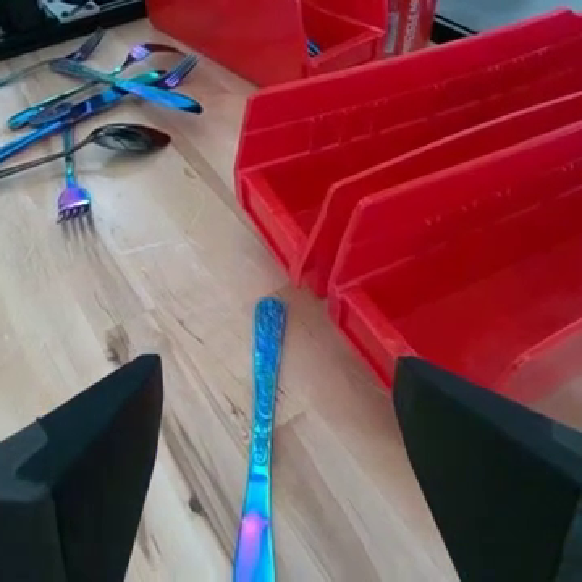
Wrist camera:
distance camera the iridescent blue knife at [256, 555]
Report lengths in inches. 9.6
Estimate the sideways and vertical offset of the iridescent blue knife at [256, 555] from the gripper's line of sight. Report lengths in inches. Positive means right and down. [+0.0, +5.8]
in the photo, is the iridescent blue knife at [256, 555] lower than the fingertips yes
